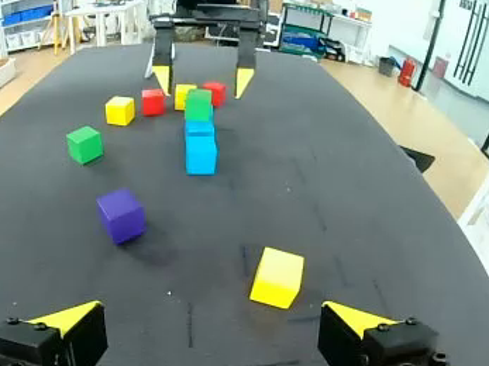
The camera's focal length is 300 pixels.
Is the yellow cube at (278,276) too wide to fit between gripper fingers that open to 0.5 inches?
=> Yes
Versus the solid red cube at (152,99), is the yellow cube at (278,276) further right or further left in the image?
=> Right
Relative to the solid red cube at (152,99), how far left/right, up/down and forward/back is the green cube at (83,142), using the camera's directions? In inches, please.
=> Left 2.1 inches / down 3.2 inches / back 3.9 inches
